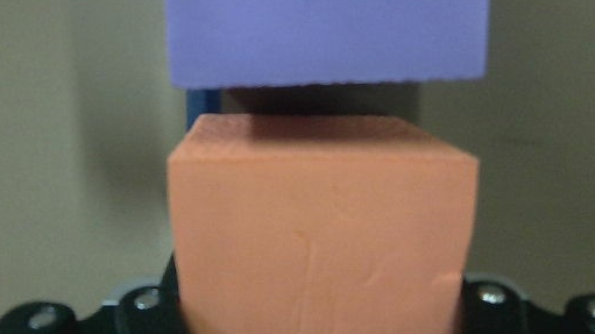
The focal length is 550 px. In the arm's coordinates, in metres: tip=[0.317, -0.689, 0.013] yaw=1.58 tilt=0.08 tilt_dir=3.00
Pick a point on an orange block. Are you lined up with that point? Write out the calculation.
Orange block: pixel (323, 227)
Going straight down, the gripper lands at: (303, 246)
Gap right in the picture ≈ 0.001 m
Gap up in the picture ≈ 0.022 m
Picture right, in the arm's axes = (cos(yaw), sin(yaw)) = (cos(1.58), sin(1.58)) = (-0.009, 1.000)
Picture up, in the arm's axes = (-sin(yaw), cos(yaw)) = (-1.000, -0.009)
Move = gap right · picture right + gap up · picture up = 0.001 · (-0.009, 1.000) + 0.022 · (-1.000, -0.009) = (-0.022, 0.001) m
New position = tip + move = (0.317, -0.689) + (-0.022, 0.001) = (0.295, -0.688) m
Length of the move = √((-0.022)² + 0.001²) = 0.022 m
Lined up (within 0.02 m)? 0.022 ≥ 0.02, so no
